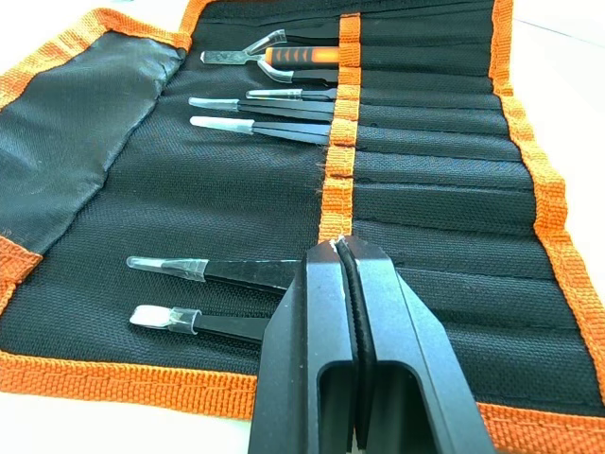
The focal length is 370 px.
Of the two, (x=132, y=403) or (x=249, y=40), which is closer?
(x=132, y=403)

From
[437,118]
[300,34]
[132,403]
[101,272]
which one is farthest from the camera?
[300,34]

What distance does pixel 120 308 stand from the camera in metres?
0.110

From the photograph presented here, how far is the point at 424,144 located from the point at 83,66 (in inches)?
6.33

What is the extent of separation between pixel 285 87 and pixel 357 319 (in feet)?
0.441

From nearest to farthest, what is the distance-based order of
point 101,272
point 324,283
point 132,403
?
1. point 324,283
2. point 132,403
3. point 101,272

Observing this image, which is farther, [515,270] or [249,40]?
[249,40]

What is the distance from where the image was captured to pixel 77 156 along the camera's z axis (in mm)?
143

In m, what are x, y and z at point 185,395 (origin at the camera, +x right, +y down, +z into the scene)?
(-0.030, 0.044, 0.095)

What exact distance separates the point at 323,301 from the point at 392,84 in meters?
0.132

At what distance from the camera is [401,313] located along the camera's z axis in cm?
6.6

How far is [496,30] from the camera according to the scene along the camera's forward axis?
0.177 metres

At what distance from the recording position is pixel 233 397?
0.094 meters

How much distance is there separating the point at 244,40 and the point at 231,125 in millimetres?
69

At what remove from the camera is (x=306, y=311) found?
0.216ft

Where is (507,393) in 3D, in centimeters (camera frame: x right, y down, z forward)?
(5.0, 4.1, 8.9)

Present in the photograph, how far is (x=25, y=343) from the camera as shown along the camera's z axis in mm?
103

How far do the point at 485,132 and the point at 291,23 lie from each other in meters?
0.116

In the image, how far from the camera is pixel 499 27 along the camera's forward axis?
0.176 metres

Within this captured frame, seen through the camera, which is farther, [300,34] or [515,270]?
[300,34]

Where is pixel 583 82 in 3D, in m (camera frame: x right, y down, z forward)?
(0.116, -0.059, 0.151)

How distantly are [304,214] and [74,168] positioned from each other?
9.0 centimetres

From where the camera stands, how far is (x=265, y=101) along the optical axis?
0.530 feet
